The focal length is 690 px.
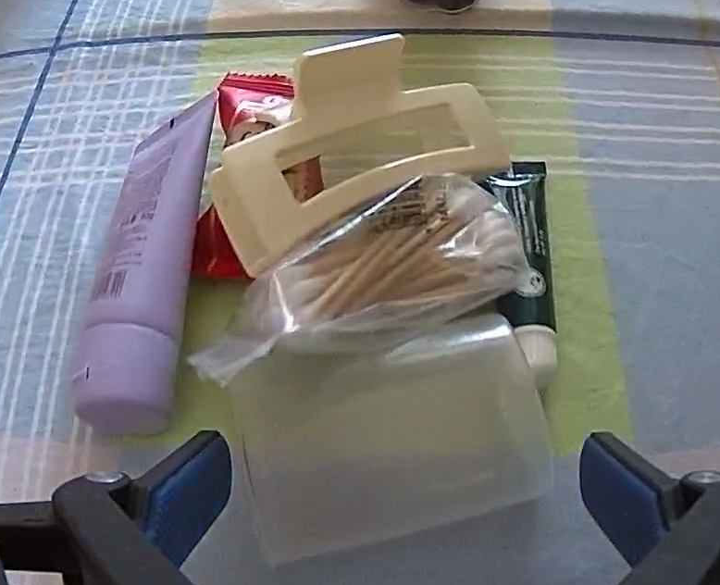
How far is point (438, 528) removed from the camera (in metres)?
0.171

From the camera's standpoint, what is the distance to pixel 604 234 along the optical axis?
211 mm

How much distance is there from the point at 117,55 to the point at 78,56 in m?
0.019

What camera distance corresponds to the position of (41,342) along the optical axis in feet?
0.670

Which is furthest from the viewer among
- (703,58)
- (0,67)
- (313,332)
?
(0,67)

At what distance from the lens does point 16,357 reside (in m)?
0.202

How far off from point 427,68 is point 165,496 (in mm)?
194

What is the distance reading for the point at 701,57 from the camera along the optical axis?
0.248 m

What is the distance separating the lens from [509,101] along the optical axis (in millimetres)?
240

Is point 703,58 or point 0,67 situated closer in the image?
point 703,58

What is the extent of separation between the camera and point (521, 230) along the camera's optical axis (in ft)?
0.673

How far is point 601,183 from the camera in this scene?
0.221 metres

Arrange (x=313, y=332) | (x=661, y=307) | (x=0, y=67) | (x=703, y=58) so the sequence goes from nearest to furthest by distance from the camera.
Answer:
(x=313, y=332)
(x=661, y=307)
(x=703, y=58)
(x=0, y=67)

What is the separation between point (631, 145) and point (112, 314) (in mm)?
180

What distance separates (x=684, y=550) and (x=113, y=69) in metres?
0.265

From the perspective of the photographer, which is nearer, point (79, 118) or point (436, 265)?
point (436, 265)

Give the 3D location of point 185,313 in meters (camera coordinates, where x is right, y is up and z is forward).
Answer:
(-0.053, -0.006, 0.206)

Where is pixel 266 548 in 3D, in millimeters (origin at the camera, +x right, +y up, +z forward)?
(-24, -64, 164)

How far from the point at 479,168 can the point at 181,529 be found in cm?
13.3

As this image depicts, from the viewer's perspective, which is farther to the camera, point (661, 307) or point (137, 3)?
point (137, 3)

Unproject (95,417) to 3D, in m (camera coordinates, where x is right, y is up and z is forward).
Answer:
(-0.071, -0.034, 0.174)

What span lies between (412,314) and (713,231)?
0.117 meters

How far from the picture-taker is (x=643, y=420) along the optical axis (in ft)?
0.592
